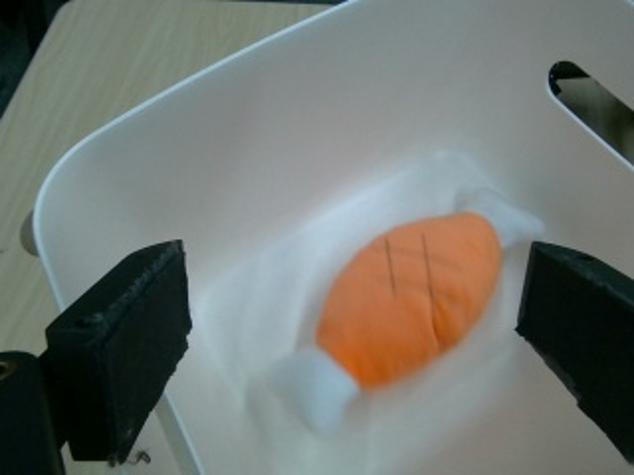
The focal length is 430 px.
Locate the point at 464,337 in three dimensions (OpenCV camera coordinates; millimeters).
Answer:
(91, 62, 264)

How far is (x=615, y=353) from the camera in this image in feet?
0.237

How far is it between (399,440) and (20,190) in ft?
1.071

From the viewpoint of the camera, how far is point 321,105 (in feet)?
0.742

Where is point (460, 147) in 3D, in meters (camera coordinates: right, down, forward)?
(0.102, -0.064, 0.303)

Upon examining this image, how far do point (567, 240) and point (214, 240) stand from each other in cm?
21.6

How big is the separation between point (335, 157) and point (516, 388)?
175 mm

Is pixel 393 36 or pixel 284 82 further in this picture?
pixel 393 36

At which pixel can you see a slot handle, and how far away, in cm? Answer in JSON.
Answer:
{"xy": [617, 121], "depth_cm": 32.7}

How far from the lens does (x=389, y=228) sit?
0.293 metres

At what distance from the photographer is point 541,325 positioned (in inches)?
3.53

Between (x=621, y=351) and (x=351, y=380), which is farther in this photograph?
(x=351, y=380)

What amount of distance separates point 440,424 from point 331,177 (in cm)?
16.4

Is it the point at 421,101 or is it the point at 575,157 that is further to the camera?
the point at 421,101

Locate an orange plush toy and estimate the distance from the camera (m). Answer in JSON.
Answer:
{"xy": [413, 295], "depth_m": 0.241}

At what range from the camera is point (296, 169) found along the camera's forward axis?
0.835 ft

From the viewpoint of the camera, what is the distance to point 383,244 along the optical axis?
257 mm

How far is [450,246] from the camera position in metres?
0.251

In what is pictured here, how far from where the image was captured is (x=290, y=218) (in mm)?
286
